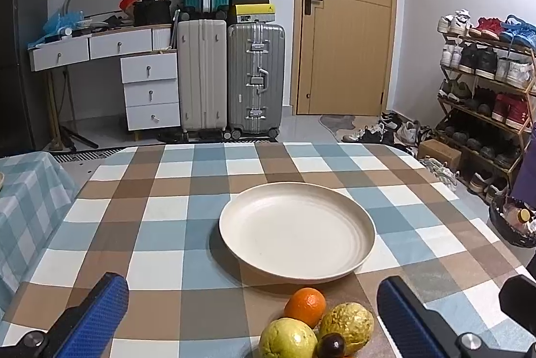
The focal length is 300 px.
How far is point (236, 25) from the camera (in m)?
1.620
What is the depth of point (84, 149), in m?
1.782
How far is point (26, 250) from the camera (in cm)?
62.3
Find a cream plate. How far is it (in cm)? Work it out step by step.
Position in the image: (298, 232)
Edge pixels: (225, 205), (367, 255)
Apparent size = sqrt((367 - 225)^2 + (255 - 205)^2) = 151 px
Actual size: about 19.6 cm
Depth = focal length * actual size / apparent size = 300 * 19.6 / 151 = 38.9 cm
